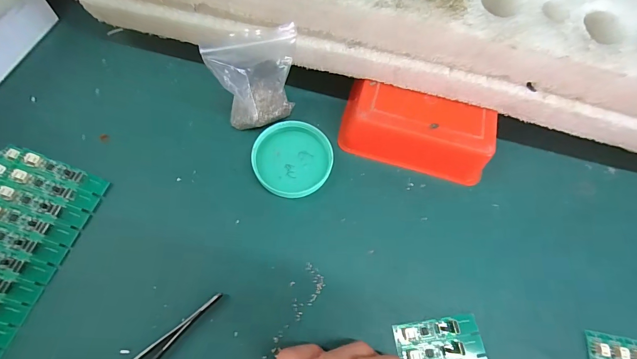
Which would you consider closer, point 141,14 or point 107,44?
point 141,14

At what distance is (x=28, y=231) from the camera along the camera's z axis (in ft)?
0.749

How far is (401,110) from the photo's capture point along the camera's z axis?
25.8cm

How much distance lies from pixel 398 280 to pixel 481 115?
149 millimetres

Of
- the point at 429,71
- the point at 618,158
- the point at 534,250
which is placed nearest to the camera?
the point at 429,71

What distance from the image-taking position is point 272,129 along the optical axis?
0.900 feet

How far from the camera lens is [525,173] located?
281 millimetres

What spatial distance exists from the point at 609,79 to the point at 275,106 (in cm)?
24.2

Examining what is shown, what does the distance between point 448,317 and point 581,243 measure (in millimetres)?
140

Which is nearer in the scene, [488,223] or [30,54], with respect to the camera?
[488,223]

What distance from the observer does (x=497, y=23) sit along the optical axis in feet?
0.683

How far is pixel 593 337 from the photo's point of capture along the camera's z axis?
0.236 meters

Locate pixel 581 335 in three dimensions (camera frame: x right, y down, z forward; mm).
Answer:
(197, 117, 238)

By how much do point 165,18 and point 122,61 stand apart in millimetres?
86

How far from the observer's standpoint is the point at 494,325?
0.237m

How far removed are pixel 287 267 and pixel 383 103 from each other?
0.151m

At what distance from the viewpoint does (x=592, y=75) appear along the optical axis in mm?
214

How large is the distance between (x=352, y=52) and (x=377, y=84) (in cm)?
3.7

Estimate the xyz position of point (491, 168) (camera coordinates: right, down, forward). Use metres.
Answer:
(0.154, -0.010, 0.282)

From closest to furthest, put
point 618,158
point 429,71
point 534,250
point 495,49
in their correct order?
1. point 495,49
2. point 429,71
3. point 534,250
4. point 618,158

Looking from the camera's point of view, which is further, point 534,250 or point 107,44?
point 107,44

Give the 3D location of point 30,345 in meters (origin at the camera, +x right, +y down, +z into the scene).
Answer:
(-0.203, 0.117, 0.224)

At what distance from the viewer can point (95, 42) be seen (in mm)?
312
